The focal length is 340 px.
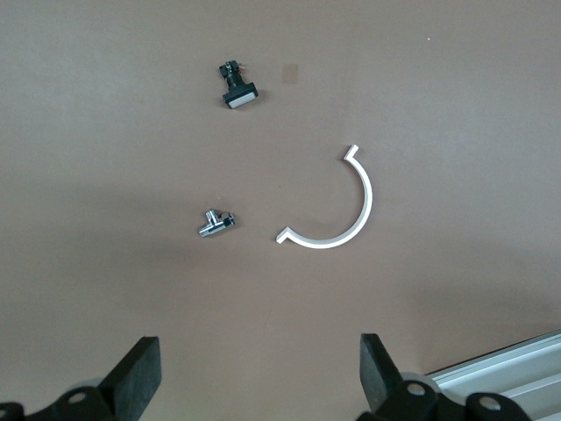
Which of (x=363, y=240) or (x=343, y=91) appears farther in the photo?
(x=363, y=240)

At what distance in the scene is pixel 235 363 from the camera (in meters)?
0.603

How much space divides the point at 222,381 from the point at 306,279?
0.244m

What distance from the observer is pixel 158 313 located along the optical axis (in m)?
0.587

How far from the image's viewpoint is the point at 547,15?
0.504 metres

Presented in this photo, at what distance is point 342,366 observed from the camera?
60.2cm

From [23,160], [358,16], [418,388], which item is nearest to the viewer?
[418,388]

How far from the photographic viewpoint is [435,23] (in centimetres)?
50.7

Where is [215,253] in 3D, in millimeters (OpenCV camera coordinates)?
(-114, 66, 569)

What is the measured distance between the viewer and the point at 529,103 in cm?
52.5

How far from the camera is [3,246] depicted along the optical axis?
0.569m

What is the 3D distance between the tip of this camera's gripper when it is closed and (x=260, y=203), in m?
0.399

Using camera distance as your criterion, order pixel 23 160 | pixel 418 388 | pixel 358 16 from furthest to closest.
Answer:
1. pixel 23 160
2. pixel 358 16
3. pixel 418 388

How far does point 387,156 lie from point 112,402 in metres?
0.507

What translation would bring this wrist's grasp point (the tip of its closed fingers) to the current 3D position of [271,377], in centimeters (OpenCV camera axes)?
(-1.1, 23.0, 44.2)

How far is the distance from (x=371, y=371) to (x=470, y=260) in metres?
0.519

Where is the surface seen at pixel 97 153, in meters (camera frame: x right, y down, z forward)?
(-0.299, -0.097, 0.543)

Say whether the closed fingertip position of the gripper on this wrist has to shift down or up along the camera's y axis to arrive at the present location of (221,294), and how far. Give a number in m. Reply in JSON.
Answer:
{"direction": "down", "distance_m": 0.074}

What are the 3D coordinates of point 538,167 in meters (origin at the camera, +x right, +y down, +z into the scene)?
(0.410, -0.074, 0.541)

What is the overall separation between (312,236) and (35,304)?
0.495 metres

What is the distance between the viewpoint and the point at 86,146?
54.1cm

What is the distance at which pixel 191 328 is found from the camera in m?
0.592

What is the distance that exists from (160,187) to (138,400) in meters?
0.461

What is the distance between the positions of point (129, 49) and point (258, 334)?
1.663 feet

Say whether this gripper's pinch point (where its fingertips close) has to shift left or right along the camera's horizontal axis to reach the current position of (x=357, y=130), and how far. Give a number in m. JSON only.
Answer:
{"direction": "right", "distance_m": 0.127}
